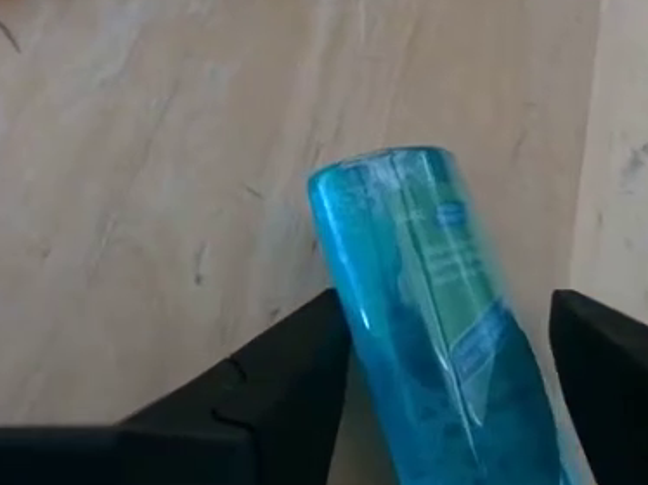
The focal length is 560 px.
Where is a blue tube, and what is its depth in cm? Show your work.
Location: (434, 300)
Endpoints: (363, 374), (516, 323)
Size in the image = sqrt((516 - 363)**2 + (374 - 323)**2) = 161 px
Real size ~ 2.5 cm
Distance from the camera = focal length * real size / size in the image = 560 * 2.5 / 161 = 8.7 cm
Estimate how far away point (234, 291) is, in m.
0.10
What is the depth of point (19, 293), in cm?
9.1
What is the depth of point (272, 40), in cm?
11.1
